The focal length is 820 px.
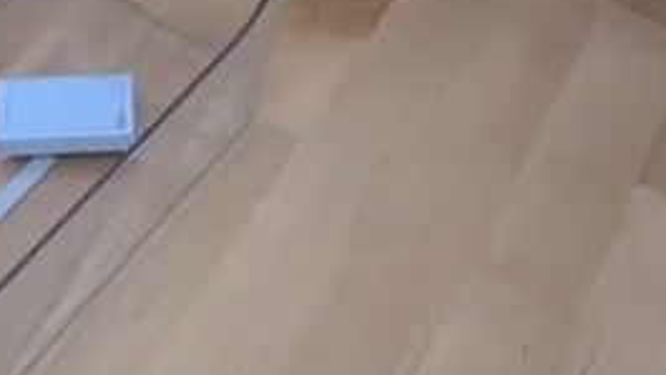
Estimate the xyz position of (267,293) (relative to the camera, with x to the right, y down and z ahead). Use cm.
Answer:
(-2.8, 4.5, 34.3)

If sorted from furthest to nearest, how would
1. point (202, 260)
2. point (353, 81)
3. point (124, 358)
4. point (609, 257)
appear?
1. point (353, 81)
2. point (609, 257)
3. point (202, 260)
4. point (124, 358)

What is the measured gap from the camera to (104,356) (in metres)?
0.32

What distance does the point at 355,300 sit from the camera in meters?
0.35

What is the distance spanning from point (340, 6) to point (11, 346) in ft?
0.79

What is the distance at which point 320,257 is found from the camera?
356 millimetres

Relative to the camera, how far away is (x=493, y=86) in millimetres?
423

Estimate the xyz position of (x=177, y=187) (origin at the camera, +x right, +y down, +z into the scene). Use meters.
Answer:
(-0.071, 0.000, 0.365)

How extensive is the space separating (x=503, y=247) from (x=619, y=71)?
0.12 meters

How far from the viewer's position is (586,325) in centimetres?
35.9

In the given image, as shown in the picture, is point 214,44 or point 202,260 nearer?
point 202,260

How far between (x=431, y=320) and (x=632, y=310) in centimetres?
8.5

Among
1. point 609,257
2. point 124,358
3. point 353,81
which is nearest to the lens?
point 124,358

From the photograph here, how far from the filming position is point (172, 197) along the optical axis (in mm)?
361

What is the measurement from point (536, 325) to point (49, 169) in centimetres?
22.2

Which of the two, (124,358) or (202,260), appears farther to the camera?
(202,260)

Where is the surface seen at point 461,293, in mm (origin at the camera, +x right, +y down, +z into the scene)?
(53, 45, 358)

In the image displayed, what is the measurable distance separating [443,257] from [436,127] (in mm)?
70

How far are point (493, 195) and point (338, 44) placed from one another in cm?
10.9

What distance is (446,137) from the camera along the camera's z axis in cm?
40.2

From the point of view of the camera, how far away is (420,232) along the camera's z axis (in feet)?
1.22

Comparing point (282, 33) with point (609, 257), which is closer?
point (609, 257)

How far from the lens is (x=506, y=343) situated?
1.143ft
